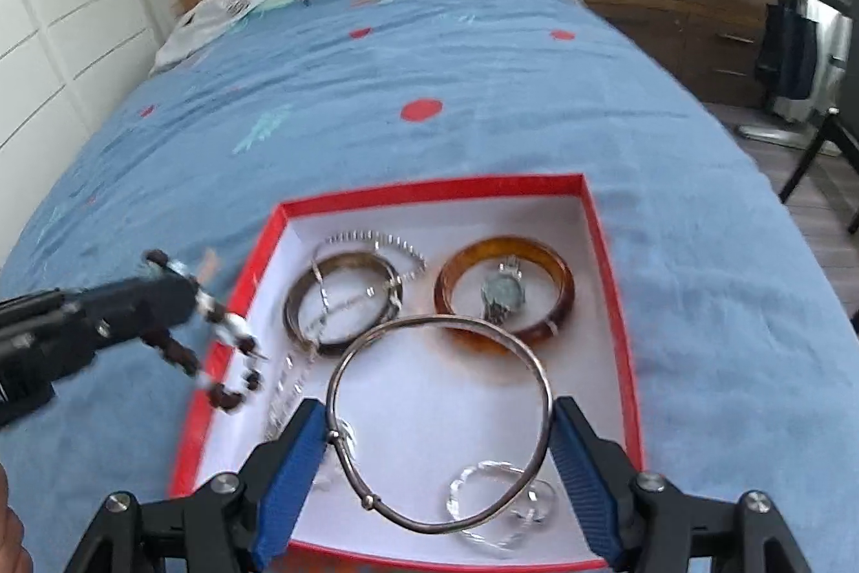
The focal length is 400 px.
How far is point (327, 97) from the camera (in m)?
0.432
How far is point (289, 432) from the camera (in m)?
0.096
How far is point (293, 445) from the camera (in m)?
0.091
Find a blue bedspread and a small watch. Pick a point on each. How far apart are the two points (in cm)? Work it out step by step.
Blue bedspread: at (753, 375), depth ≈ 16.0 cm
Small watch: at (502, 290), depth ≈ 21.5 cm
Gap across the image ≈ 14.2 cm
Depth gap = 21.5 − 16.0 = 5.5 cm
Straight-line distance = √(gap across the image² + depth gap²) = √(14.2² + 5.5²) = 15.2 cm
